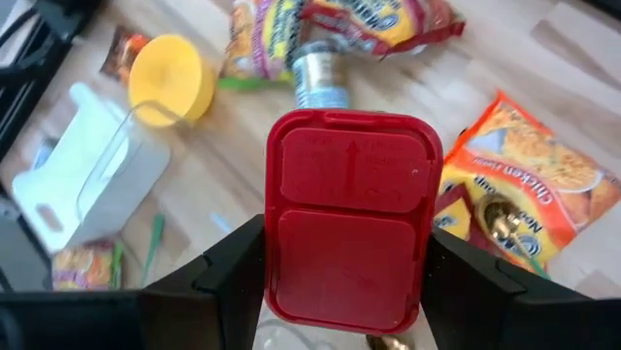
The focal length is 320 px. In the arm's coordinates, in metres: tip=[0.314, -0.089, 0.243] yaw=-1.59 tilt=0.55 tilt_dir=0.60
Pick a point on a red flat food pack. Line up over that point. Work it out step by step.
Red flat food pack: at (349, 219)
Where the gripper would land: (340, 229)
Offset right in the image ≈ 0.007 m
Offset up in the image ≈ 0.005 m
Image right, in the arm's axes = (cos(yaw), sin(yaw)) = (cos(-1.59), sin(-1.59)) = (-0.019, -1.000)
Image up, in the arm's axes = (-sin(yaw), cos(yaw)) = (1.000, -0.019)
Move = offset right × image right + offset up × image up = 0.007 × (-0.019, -1.000) + 0.005 × (1.000, -0.019) = (0.005, -0.007) m
Goal = tip + move = (0.314, -0.089) + (0.005, -0.007) = (0.319, -0.096) m
Distance to move = √(0.005² + (-0.007)²) = 0.009 m
Lined up already (within 0.02 m)? 0.009 < 0.02, so yes
